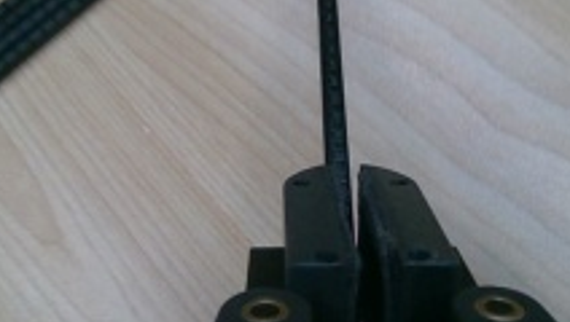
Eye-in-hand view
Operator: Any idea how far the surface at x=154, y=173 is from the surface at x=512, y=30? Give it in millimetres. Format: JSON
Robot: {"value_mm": 108}
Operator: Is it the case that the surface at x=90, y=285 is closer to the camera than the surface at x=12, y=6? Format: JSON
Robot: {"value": true}
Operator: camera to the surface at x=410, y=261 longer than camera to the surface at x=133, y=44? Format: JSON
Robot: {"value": false}
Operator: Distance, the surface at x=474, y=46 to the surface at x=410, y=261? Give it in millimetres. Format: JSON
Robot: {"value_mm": 108}
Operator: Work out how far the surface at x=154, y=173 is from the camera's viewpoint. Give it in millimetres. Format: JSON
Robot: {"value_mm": 162}
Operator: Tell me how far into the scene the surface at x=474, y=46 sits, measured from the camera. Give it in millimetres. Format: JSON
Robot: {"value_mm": 165}
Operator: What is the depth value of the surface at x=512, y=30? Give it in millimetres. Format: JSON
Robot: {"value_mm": 165}
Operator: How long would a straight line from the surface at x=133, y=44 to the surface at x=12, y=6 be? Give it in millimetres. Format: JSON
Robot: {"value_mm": 41}
